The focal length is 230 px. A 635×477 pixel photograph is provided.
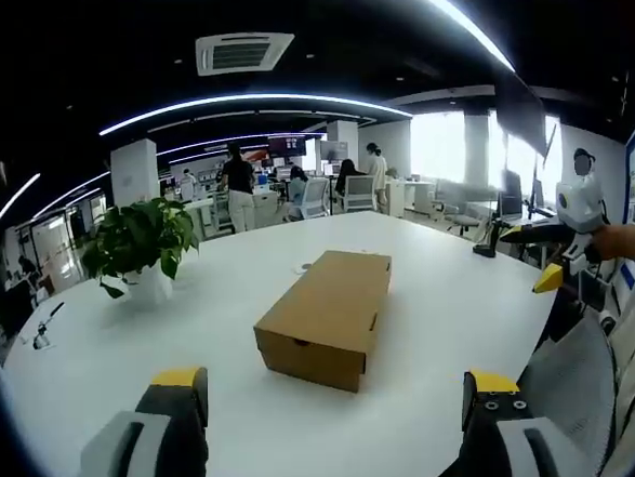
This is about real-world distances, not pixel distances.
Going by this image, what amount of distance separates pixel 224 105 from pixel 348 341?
507.2 cm

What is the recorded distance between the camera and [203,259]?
825mm

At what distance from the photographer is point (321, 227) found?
3.585 ft

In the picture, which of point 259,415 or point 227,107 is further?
point 227,107

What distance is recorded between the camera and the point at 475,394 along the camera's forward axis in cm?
6.1

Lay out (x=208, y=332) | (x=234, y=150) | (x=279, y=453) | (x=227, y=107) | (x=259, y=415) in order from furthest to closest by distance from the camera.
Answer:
1. (x=227, y=107)
2. (x=234, y=150)
3. (x=208, y=332)
4. (x=259, y=415)
5. (x=279, y=453)

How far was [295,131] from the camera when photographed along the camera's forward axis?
6.325 meters

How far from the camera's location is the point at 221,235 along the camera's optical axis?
9.900ft

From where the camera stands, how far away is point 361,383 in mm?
278

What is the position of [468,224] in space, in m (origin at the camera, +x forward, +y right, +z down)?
(2.379, 1.860, -0.229)

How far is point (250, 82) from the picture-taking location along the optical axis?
3207 millimetres

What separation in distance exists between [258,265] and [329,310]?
1.503 feet

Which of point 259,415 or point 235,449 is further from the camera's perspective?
point 259,415

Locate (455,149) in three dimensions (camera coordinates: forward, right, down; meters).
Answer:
(3.906, 2.831, -1.976)

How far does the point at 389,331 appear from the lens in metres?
0.382

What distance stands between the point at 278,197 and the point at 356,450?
3224 millimetres

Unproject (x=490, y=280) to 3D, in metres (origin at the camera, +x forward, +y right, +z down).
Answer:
(0.511, 0.498, 0.107)

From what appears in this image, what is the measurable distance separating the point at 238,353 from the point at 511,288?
70.0cm

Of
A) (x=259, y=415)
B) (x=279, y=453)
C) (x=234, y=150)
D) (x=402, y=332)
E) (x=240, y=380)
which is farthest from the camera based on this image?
(x=234, y=150)

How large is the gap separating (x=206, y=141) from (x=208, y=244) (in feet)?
18.903

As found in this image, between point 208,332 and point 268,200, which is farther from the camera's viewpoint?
point 268,200

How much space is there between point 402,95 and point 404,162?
1.685 m

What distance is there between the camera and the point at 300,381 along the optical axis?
291 millimetres
